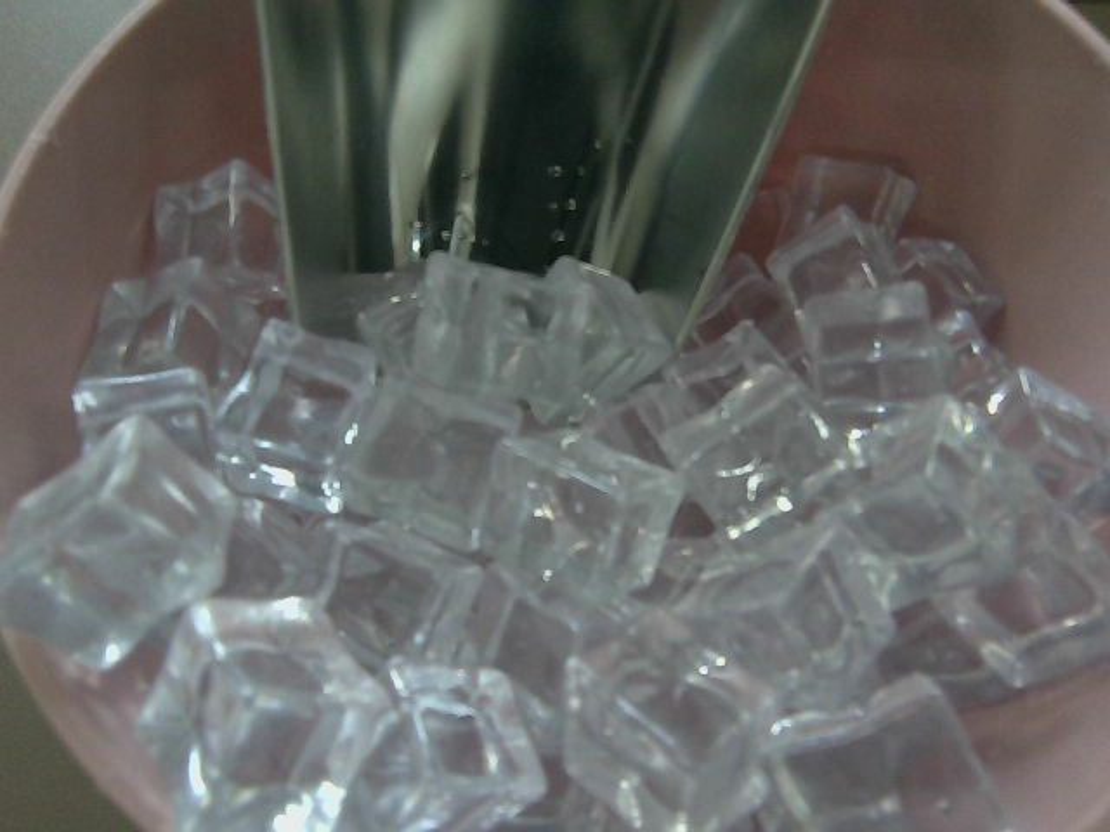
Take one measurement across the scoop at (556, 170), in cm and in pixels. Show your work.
Actual span ≈ 9.8 cm
Opposite edges: (274, 170), (762, 170)
Span in the image = 762 − 274 = 488 px
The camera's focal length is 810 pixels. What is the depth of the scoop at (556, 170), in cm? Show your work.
Distance from the camera = focal length × actual span / span in the image = 810 × 9.8 / 488 = 16.3 cm
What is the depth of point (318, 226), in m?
0.155
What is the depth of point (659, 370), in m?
0.162
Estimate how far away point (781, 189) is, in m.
0.195
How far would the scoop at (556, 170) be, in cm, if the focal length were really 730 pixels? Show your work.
Distance from the camera = focal length × actual span / span in the image = 730 × 9.8 / 488 = 14.7 cm
